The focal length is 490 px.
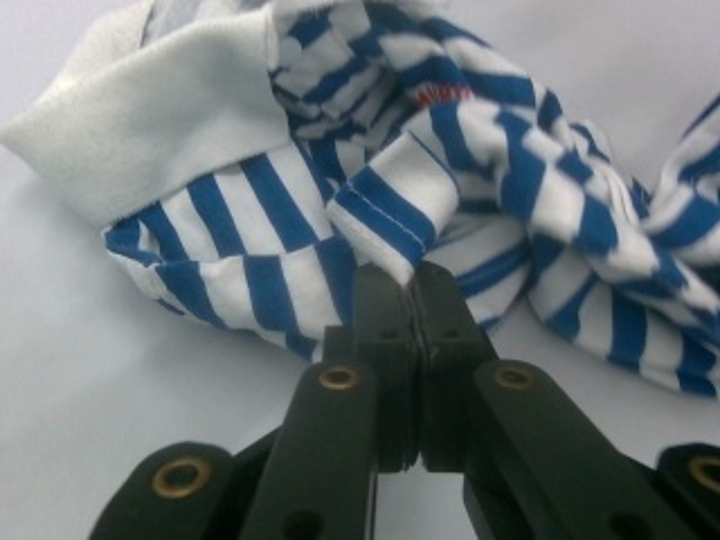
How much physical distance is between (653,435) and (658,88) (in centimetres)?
17.2

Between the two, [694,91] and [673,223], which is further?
[694,91]

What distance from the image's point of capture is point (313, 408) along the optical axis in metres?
0.064

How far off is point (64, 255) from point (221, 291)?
6.8 cm

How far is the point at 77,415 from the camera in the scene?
121 mm

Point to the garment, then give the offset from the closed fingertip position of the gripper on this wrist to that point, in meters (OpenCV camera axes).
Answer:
[502,169], offset (0.023, -0.029, -0.009)

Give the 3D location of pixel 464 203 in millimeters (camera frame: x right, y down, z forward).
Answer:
(26, -16, 122)

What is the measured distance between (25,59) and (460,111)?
0.163 meters

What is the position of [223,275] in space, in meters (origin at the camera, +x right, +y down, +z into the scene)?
(-0.029, 0.001, 0.105)

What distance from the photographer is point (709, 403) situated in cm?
15.6

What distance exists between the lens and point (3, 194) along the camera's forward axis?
5.77 inches

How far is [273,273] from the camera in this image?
108 mm

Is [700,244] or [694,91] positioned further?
[694,91]

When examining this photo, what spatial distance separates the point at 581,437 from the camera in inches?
2.27

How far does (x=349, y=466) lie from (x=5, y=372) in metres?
0.113

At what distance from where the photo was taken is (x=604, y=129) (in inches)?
8.35

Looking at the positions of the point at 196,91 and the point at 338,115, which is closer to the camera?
the point at 196,91

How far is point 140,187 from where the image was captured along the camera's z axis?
0.126 metres
